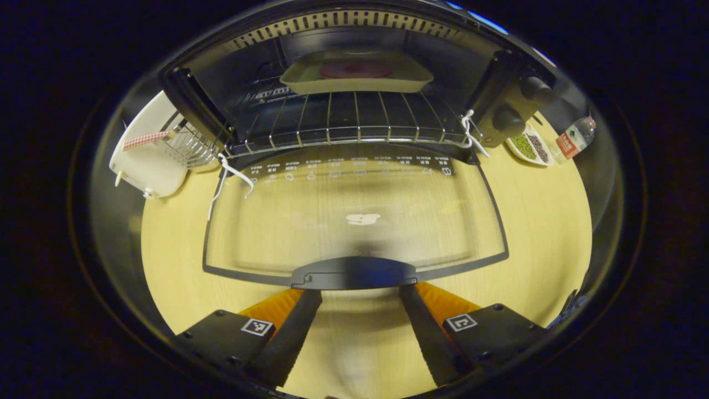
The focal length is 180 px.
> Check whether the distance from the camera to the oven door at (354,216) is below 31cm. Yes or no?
yes
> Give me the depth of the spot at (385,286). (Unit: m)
around 0.110m
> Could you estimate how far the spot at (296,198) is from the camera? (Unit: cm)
around 17.7cm
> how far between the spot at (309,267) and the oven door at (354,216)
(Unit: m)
around 0.072m
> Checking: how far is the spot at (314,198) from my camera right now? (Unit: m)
around 0.176m
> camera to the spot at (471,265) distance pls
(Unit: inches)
around 5.7in
